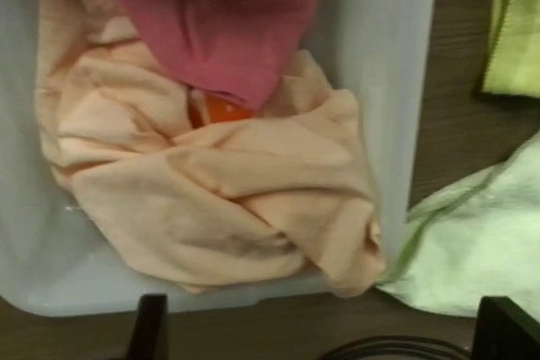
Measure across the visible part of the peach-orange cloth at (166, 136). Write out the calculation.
Physical size: about 23.3 cm
Endpoints: (37, 78), (378, 231)
Size in pixels = sqrt((378 - 37)^2 + (231 - 78)^2) = 374 px
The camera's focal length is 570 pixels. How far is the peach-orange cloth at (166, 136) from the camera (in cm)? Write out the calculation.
Depth = focal length * physical size / size in pixels = 570 * 23.3 / 374 = 35.5 cm
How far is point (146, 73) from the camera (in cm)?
34.6
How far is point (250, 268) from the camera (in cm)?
36.6
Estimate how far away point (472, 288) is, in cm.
48.8
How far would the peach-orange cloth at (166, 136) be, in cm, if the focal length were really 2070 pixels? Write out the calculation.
Depth = focal length * physical size / size in pixels = 2070 * 23.3 / 374 = 129.0 cm
